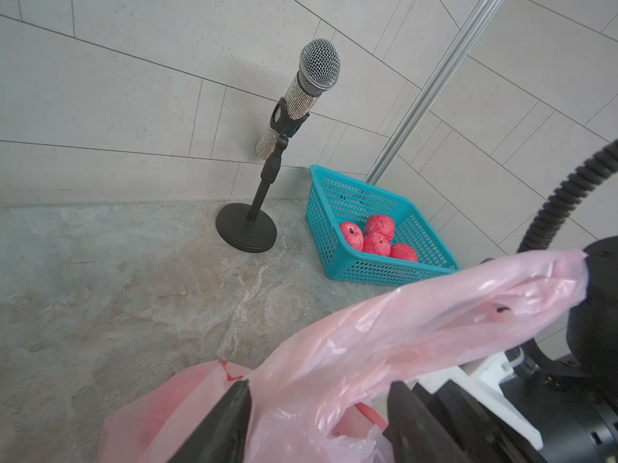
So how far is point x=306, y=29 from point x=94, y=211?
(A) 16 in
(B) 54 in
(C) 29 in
A
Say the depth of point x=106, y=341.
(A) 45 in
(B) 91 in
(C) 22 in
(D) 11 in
D
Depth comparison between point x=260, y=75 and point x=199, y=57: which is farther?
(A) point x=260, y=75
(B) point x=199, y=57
A
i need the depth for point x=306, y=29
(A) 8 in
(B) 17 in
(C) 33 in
B
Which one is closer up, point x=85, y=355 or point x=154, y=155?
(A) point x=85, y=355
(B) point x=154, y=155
A
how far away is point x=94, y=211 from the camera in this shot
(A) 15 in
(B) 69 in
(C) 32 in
A
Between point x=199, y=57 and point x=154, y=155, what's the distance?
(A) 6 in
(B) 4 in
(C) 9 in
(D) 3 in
A
